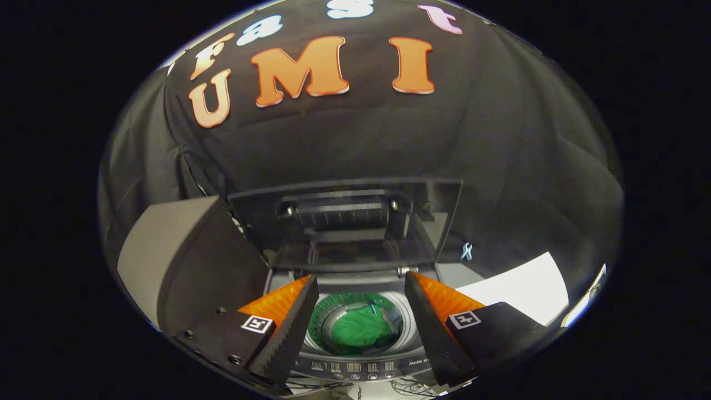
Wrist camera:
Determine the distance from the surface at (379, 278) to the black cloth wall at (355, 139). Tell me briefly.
They're about 57.3 cm apart.
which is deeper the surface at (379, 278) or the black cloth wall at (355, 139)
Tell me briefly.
The black cloth wall at (355, 139) is further away.
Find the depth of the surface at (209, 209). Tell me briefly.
Estimated at 23.7 cm.
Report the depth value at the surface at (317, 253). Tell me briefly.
Around 33.9 cm.
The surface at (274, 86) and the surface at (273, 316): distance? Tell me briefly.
roughly 80.2 cm
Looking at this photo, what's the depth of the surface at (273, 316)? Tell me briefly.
It's about 7.6 cm away.
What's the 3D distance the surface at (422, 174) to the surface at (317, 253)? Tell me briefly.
Roughly 61.7 cm.
